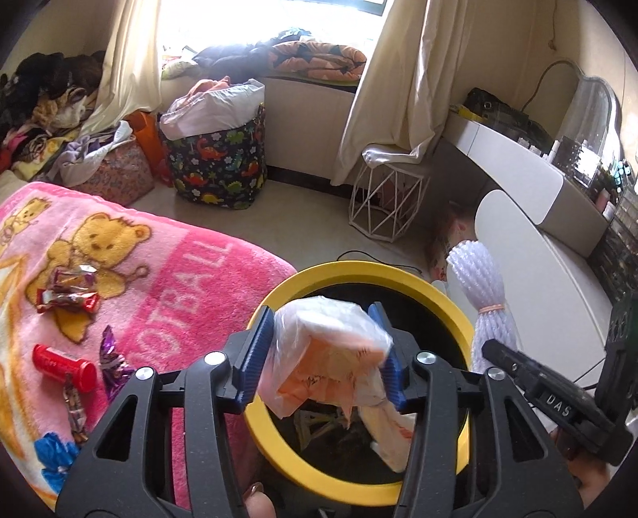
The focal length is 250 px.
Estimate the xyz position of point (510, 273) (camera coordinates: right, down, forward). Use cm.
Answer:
(45.4, 4.8, 44.9)

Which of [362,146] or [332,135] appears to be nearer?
[362,146]

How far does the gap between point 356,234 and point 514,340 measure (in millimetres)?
1103

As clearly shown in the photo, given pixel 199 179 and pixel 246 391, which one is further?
pixel 199 179

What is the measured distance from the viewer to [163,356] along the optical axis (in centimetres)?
18.6

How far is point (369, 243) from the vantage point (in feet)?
3.951

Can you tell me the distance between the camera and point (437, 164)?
114.7 centimetres

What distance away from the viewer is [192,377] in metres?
0.063

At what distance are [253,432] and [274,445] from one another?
0.018 metres

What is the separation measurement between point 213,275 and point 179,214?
102.4 cm

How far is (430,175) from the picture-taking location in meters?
1.029

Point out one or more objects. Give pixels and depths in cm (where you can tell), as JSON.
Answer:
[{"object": "pink blanket", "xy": [191, 287], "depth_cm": 24.9}, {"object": "dinosaur-print laundry basket", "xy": [218, 159], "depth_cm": 95.3}, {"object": "white desk", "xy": [530, 254]}, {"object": "white wire stool", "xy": [385, 199]}, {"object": "red tube", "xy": [63, 360]}, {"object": "purple wrapper", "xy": [114, 358]}]

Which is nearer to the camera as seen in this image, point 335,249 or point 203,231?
point 203,231

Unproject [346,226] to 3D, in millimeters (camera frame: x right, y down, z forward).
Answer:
(144, -144, 1278)

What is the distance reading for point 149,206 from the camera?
1086 millimetres

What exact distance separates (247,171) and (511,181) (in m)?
1.064

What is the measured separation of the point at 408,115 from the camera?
948 millimetres

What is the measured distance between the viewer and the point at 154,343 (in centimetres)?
19.2
